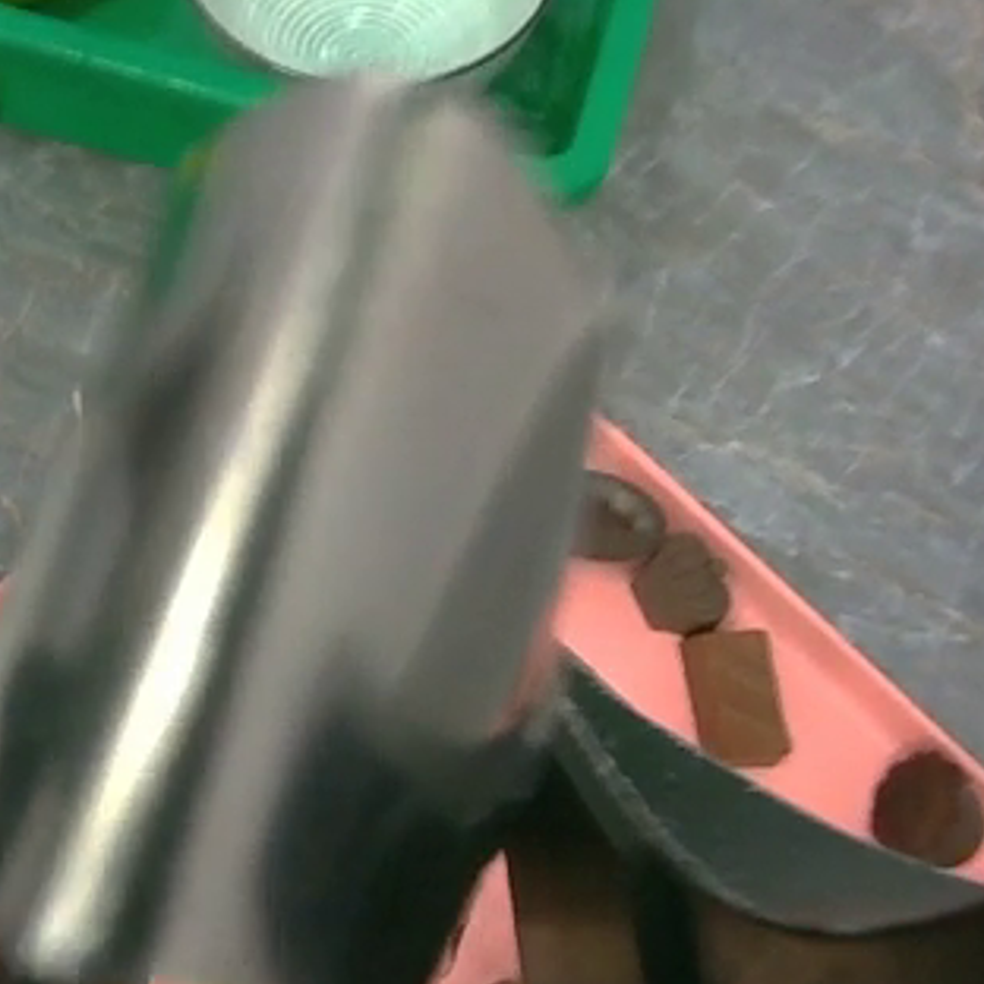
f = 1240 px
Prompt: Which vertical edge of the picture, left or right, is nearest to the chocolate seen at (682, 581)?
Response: right

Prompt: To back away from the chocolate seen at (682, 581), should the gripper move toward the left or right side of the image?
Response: left

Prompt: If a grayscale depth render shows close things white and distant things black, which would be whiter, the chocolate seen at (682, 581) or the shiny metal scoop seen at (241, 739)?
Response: the shiny metal scoop

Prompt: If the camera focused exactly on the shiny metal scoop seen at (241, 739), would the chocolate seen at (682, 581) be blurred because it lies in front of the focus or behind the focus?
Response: behind the focus

